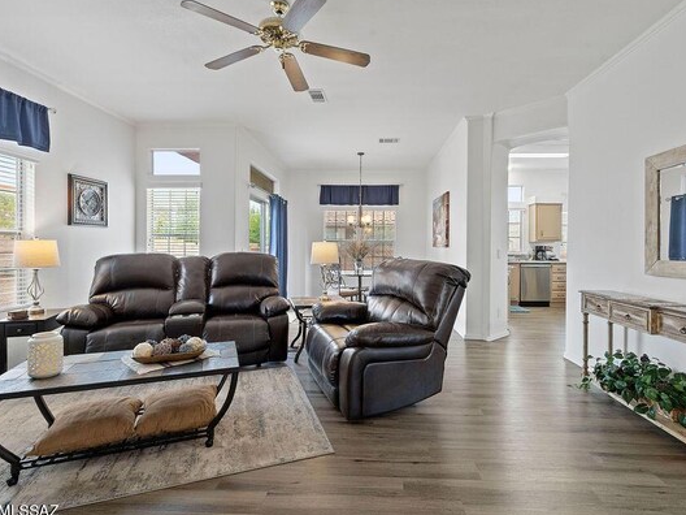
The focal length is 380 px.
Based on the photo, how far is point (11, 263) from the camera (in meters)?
3.67

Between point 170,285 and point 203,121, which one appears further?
point 203,121

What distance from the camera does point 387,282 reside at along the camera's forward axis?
3.47 meters

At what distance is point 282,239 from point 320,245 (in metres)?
2.81

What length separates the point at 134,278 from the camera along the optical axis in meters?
3.96

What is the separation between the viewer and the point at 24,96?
3.66 meters

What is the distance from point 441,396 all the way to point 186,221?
412 cm

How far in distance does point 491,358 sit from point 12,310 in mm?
4661

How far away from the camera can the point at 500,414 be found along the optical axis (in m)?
2.66

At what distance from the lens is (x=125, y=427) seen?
2124mm

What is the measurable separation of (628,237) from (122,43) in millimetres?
4387

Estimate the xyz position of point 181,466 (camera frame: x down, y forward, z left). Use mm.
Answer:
(1109, 2068, 857)

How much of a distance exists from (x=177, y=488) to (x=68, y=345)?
2.11 m

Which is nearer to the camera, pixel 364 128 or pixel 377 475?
pixel 377 475

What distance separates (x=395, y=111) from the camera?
4.56 meters

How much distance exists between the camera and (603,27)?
272cm

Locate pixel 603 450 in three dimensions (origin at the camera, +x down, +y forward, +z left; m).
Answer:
(1.12, 2.16, -1.52)

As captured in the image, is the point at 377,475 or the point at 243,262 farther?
the point at 243,262

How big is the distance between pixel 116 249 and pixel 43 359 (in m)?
3.33

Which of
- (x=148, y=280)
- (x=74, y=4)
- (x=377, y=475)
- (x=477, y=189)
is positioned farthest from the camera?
(x=477, y=189)

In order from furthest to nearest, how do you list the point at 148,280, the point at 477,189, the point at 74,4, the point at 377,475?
the point at 477,189 → the point at 148,280 → the point at 74,4 → the point at 377,475

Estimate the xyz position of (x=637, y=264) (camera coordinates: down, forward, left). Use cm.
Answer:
(6, 291, -232)

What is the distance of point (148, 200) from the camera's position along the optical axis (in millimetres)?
5433
